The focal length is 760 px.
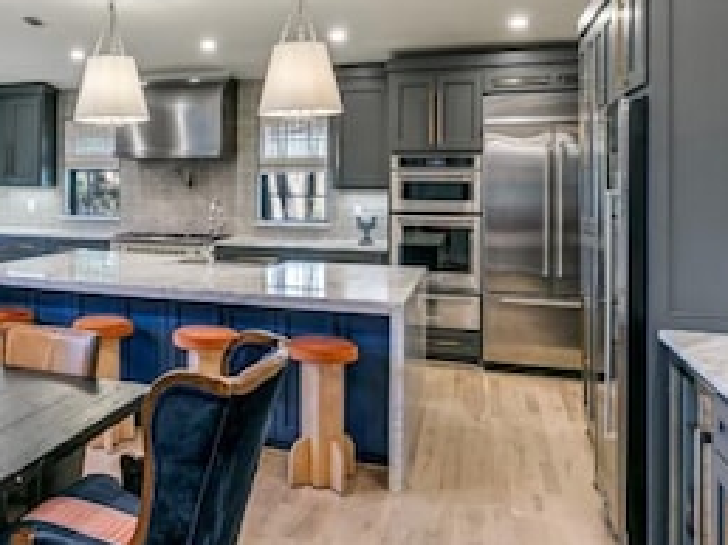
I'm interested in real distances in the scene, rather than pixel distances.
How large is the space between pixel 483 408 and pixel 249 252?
8.47ft

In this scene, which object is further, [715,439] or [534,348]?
[534,348]

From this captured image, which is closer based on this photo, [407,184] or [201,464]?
[201,464]

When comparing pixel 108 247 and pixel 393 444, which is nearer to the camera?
pixel 393 444

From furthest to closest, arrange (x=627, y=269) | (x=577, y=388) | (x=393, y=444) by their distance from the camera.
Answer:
(x=577, y=388) > (x=393, y=444) > (x=627, y=269)

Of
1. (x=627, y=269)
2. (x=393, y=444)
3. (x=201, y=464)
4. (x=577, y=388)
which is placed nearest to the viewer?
(x=201, y=464)

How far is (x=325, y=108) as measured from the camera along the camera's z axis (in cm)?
395

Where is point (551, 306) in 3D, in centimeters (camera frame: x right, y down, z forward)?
(135, 21, 651)

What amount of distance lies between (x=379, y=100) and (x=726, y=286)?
4664 mm

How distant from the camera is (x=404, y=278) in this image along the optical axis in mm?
4667

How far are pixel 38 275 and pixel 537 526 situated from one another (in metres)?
2.84

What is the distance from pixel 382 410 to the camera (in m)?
4.22

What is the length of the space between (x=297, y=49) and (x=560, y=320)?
3450mm

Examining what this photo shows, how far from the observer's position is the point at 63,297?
14.3ft

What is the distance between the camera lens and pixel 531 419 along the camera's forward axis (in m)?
5.37

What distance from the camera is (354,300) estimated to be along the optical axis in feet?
12.7

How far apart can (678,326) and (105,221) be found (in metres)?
6.53

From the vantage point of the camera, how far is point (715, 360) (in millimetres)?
2650

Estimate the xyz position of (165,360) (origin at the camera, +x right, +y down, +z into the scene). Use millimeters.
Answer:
(-1156, 496, 4335)

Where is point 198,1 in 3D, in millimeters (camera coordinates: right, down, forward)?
(-1157, -1916, 5096)

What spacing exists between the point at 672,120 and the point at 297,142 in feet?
16.6

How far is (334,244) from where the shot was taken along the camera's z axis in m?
7.40

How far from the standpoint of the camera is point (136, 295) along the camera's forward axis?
412 centimetres
